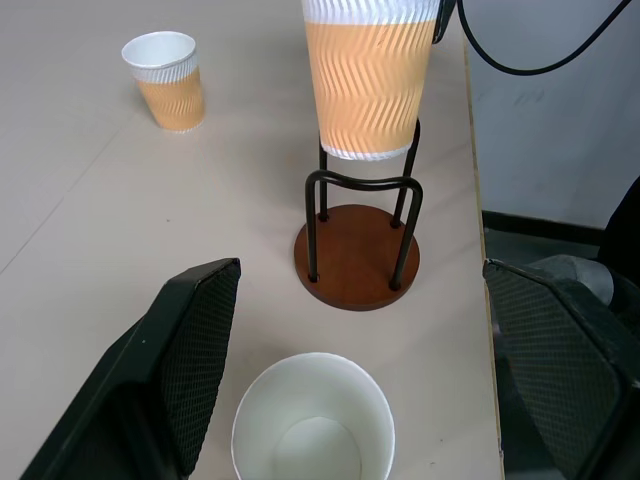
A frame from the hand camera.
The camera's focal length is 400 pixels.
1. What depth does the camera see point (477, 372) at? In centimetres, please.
27.8 cm
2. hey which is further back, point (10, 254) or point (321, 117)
point (10, 254)
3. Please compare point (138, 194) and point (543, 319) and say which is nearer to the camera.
point (543, 319)
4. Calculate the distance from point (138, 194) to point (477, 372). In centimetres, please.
34.0 cm
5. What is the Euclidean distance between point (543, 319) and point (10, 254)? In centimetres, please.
41.6 cm
